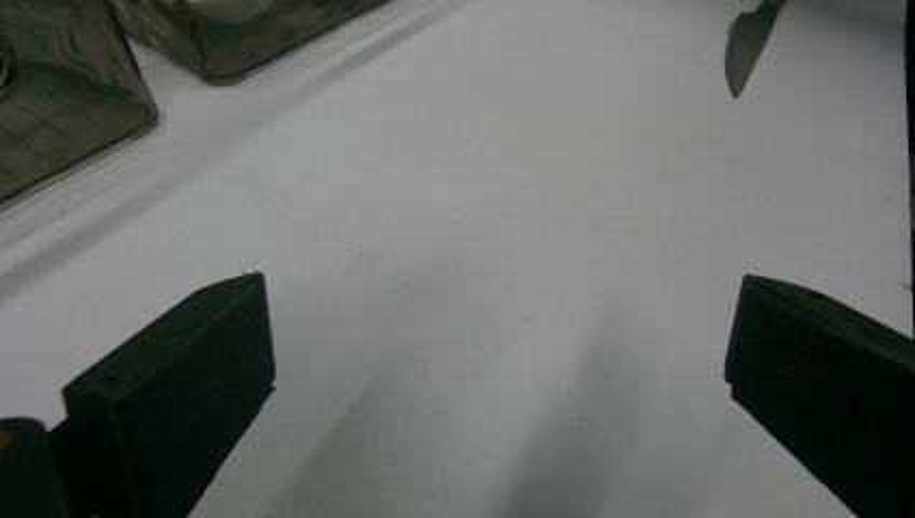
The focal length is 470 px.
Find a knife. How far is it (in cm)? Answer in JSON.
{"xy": [752, 26], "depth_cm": 28.8}
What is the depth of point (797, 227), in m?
0.183
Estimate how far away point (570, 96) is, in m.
0.220
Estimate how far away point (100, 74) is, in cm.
14.9
